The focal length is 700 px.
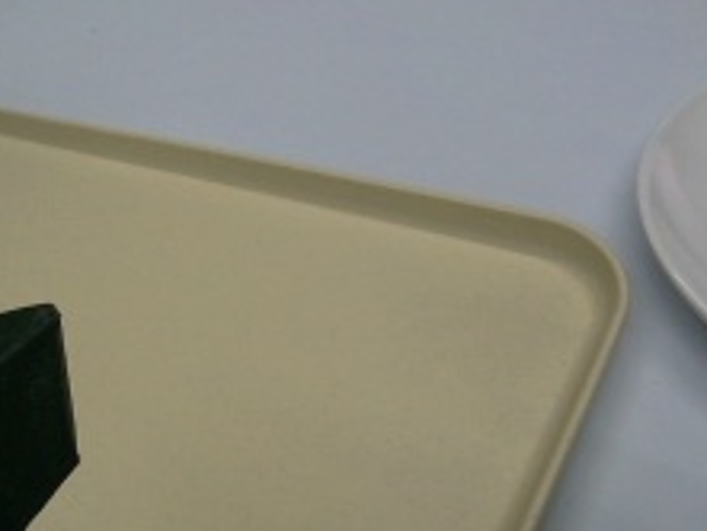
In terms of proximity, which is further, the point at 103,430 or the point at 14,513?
the point at 103,430

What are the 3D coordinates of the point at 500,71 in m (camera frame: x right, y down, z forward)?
(0.072, -0.094, 0.344)

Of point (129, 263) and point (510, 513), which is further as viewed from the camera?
point (129, 263)

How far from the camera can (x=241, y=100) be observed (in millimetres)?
365

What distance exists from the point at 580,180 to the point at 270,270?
0.125 meters

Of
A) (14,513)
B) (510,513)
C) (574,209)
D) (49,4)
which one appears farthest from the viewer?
(49,4)

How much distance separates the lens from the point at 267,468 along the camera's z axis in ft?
0.646

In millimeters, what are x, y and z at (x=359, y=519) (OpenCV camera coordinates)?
(2, 67, 180)

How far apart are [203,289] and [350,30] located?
212mm

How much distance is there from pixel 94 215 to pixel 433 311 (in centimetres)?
16.6

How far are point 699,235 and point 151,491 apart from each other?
7.51 inches

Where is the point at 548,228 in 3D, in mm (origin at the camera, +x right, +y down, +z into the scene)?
(66, -12, 235)

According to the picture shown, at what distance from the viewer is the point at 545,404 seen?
196 millimetres

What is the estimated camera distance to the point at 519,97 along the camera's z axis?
12.80 inches

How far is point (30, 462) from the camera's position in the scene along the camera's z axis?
7.8 centimetres

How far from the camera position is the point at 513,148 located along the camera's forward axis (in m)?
0.297

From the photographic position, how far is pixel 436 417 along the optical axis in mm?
199

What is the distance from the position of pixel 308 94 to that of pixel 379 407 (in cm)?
20.4

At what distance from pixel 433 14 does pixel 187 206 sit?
19.6 cm

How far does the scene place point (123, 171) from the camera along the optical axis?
1.086 ft

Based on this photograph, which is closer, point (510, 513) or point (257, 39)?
point (510, 513)

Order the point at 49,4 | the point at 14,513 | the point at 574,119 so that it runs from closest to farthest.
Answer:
the point at 14,513
the point at 574,119
the point at 49,4

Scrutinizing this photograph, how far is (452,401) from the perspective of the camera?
202 mm
